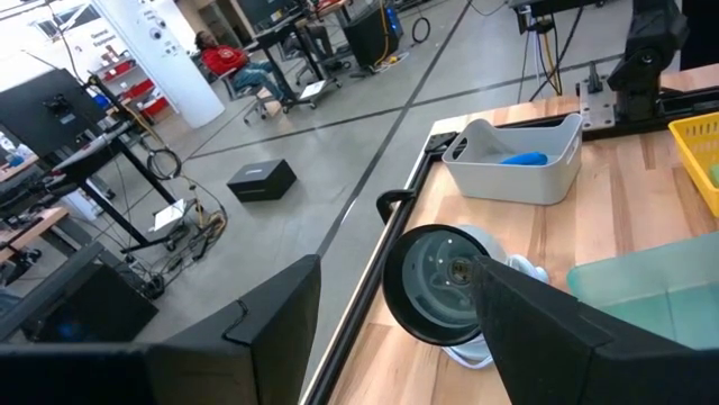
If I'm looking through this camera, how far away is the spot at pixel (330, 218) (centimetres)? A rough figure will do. 235 cm
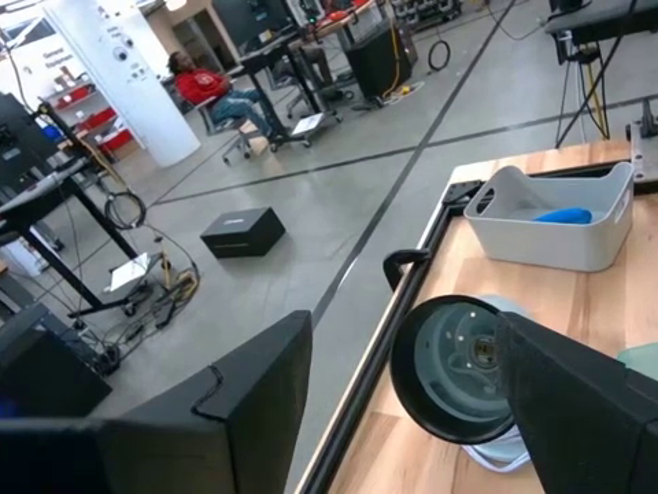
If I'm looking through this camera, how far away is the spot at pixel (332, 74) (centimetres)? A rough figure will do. 475 cm
